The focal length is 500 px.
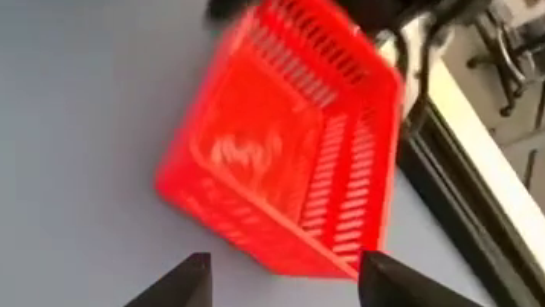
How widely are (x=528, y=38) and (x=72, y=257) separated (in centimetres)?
329.6

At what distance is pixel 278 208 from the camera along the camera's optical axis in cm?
28.5

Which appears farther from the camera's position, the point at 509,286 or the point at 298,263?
the point at 509,286

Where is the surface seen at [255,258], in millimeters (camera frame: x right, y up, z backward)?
(-9, -56, -258)

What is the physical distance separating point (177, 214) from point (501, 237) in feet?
1.03

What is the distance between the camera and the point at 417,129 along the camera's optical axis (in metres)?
0.38

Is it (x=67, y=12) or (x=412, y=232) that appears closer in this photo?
(x=67, y=12)

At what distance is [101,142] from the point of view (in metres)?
0.22

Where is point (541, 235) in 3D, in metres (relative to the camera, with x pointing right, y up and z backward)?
(0.261, -0.081, -0.496)

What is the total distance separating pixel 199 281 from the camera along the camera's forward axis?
8.5 cm

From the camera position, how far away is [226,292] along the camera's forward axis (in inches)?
9.42

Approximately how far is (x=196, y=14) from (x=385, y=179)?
0.15 m

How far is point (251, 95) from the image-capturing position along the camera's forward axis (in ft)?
1.01

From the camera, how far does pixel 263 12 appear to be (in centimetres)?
29.9

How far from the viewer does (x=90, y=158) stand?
21.7 centimetres

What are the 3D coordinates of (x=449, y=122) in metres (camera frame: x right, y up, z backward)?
(0.154, 0.026, -0.447)

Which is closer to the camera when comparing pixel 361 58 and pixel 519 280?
pixel 361 58

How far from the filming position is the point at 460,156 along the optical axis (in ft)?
1.38

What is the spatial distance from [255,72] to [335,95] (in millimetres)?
55

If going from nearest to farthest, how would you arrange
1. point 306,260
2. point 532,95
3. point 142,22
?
point 306,260
point 142,22
point 532,95

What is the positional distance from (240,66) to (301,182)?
8.1 centimetres

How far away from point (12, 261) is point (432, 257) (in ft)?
0.99

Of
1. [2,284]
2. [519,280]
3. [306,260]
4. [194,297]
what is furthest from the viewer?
[519,280]
